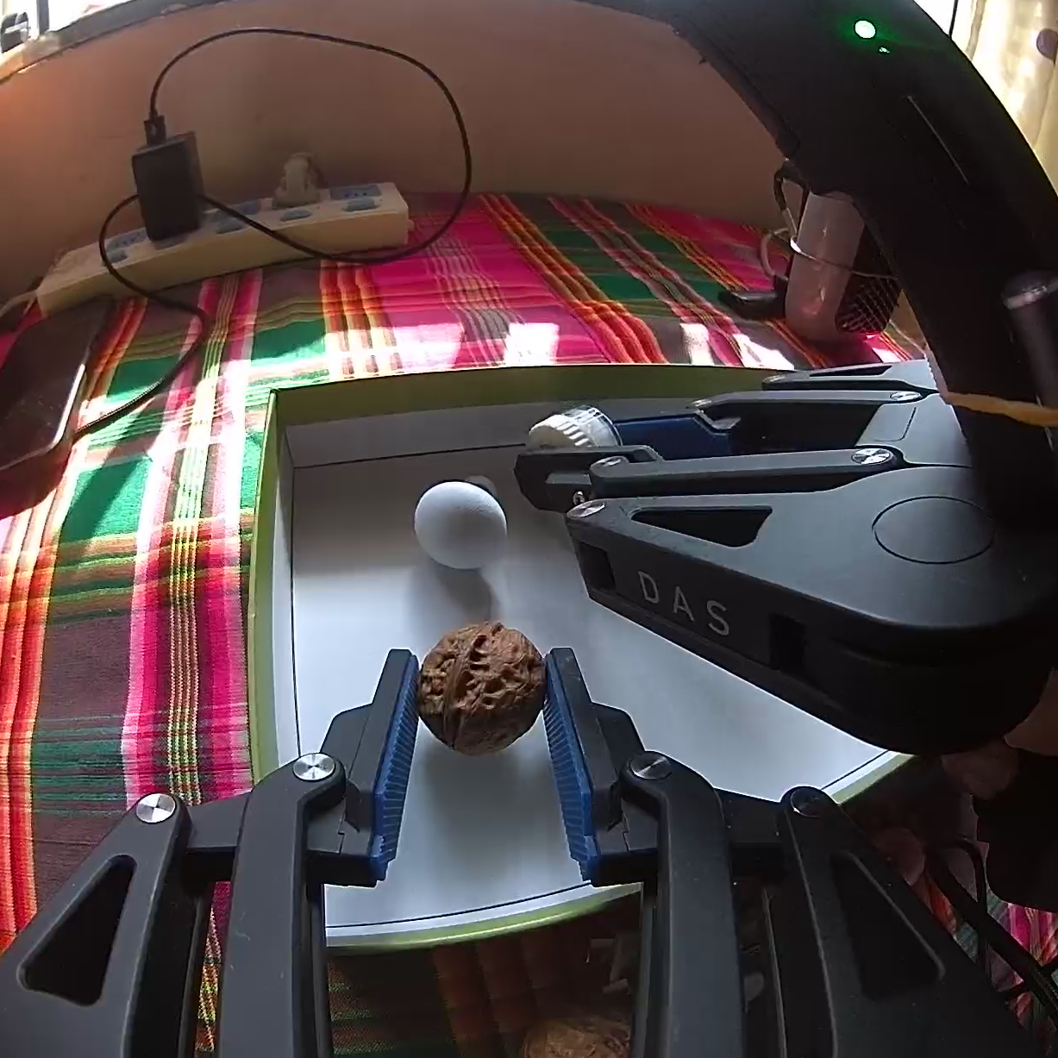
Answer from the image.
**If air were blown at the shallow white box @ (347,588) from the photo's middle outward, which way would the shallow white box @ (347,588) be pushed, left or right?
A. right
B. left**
B.

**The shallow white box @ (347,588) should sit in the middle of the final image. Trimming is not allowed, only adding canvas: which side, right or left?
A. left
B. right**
A.

